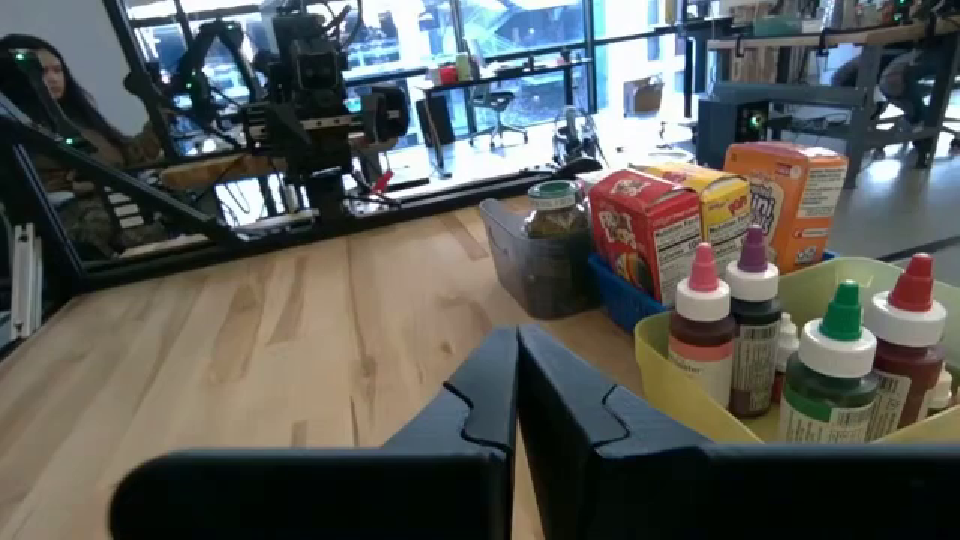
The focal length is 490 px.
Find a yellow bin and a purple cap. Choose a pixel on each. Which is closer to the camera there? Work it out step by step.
Yellow bin: at (807, 285), depth ~ 32.9 cm
Purple cap: at (752, 263), depth ~ 26.2 cm
Depths: 26.2 < 32.9
Closer to the camera: purple cap
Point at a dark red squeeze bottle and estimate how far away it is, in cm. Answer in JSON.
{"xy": [905, 317], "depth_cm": 21.6}
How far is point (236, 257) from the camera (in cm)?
70.2
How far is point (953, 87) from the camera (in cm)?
285.8
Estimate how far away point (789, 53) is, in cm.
281.5
